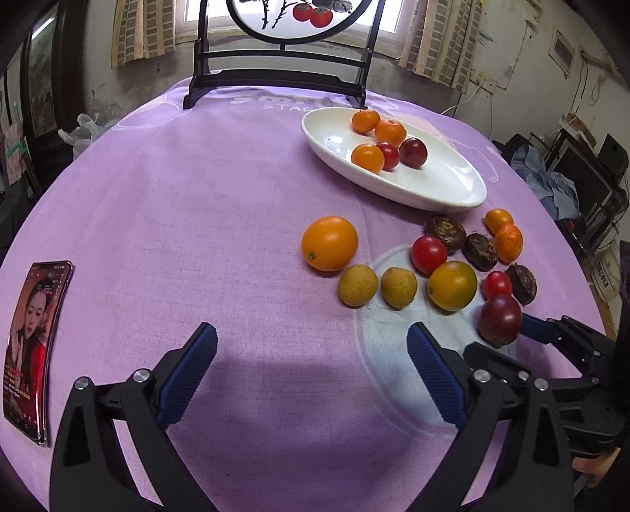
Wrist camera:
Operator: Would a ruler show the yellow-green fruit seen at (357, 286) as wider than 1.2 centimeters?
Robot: yes
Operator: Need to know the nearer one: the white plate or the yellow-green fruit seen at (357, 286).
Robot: the yellow-green fruit
